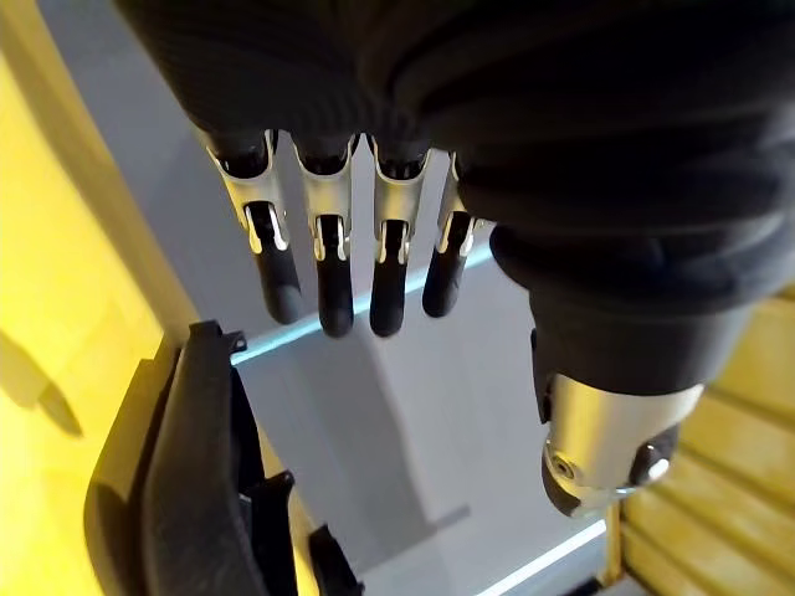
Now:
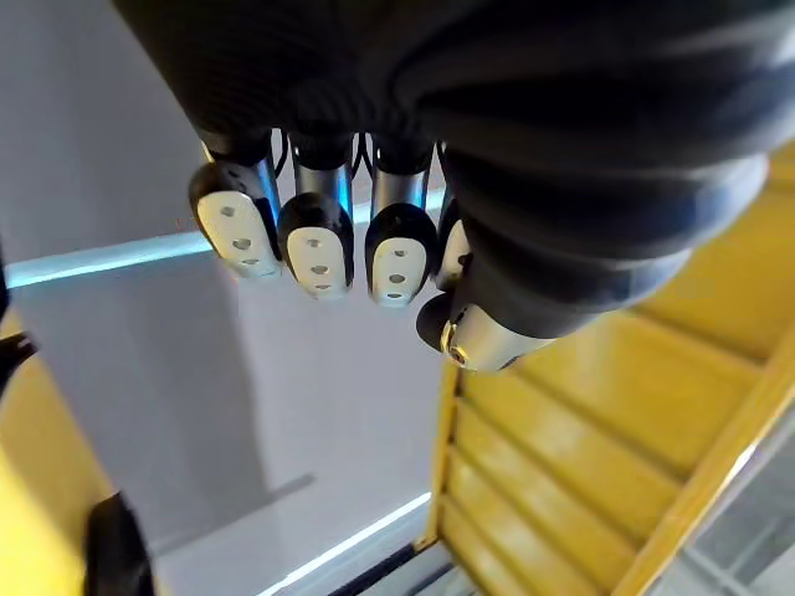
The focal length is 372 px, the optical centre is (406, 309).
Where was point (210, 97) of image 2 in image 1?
on the gripper
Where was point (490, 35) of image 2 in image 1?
on the gripper
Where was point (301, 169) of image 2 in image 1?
on the gripper
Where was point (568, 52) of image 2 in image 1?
on the gripper
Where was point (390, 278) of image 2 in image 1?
moved
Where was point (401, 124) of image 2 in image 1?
on the gripper
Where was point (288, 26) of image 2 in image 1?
on the gripper
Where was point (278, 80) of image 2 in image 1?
on the gripper
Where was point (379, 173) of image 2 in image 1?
on the gripper
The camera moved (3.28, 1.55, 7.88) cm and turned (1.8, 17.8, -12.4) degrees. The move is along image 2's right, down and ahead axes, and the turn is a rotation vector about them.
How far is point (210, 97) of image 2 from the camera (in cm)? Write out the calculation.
In image 1: it moves with the camera, so can't triangulate
Estimated depth ≈ 6.3 cm
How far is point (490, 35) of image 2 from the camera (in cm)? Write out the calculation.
In image 1: it moves with the camera, so can't triangulate
Estimated depth ≈ 4.6 cm
